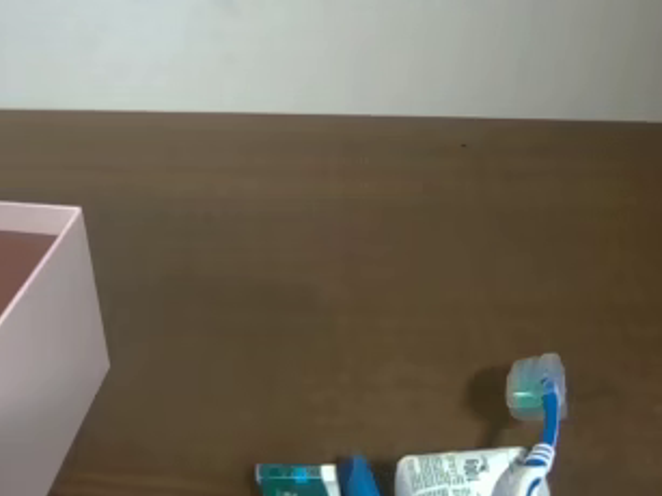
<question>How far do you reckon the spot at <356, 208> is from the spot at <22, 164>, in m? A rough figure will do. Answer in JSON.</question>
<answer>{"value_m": 0.26}</answer>
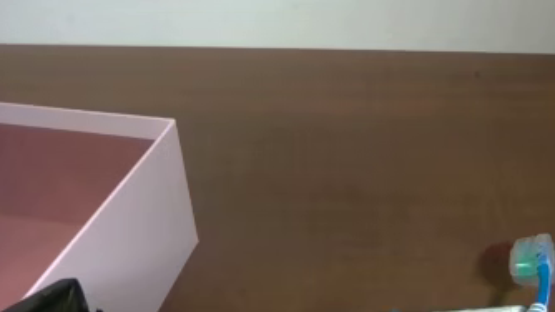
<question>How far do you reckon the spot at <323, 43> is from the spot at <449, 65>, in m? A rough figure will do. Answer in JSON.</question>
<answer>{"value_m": 0.15}</answer>
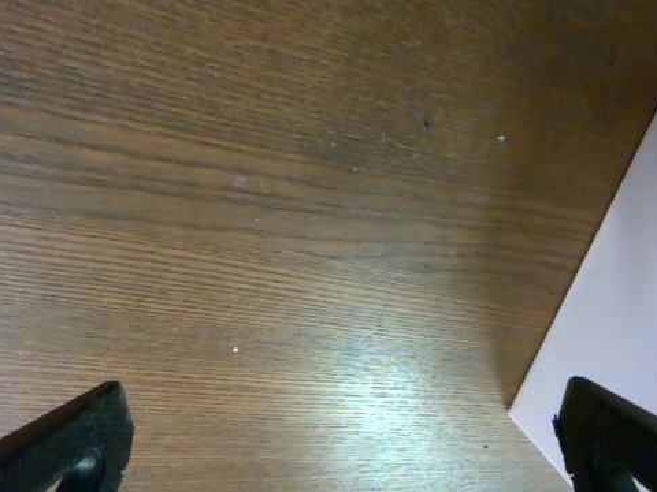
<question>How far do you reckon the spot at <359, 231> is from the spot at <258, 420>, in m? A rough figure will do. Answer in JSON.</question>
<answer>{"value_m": 0.09}</answer>
